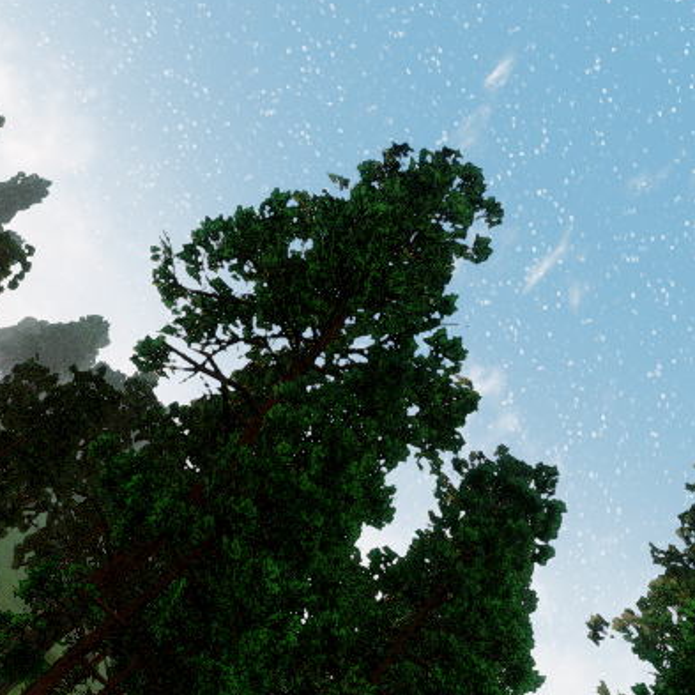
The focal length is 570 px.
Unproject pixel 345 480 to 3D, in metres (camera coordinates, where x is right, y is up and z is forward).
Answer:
(-0.16, -4.84, 20.51)

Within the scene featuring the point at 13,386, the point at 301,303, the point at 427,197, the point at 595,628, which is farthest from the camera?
the point at 595,628

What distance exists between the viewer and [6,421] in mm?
45293

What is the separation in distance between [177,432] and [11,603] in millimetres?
46386

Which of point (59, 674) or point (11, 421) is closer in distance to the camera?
point (59, 674)

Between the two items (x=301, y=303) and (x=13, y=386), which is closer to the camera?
(x=301, y=303)

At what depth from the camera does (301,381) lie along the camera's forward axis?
27015 mm

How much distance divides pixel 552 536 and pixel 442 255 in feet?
61.9

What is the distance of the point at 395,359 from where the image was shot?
1056 inches

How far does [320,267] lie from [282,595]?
18207 mm

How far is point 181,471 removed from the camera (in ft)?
130

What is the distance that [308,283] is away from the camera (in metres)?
28.3

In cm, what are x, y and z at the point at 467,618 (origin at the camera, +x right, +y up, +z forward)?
(410, -947, 2001)

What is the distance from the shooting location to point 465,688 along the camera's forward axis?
17.9 metres

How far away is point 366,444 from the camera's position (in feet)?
78.0

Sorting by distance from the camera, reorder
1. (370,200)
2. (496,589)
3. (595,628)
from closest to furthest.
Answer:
(496,589), (370,200), (595,628)

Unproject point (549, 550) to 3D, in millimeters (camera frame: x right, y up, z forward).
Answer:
(8483, -8738, 24879)

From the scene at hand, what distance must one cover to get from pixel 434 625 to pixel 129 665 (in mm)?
19110

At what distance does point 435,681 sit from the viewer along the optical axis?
61.0 ft

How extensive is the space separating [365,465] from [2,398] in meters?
39.6

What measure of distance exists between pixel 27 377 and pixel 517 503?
140ft

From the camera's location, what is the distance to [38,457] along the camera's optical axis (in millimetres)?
35770

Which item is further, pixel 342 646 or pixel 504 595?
pixel 504 595
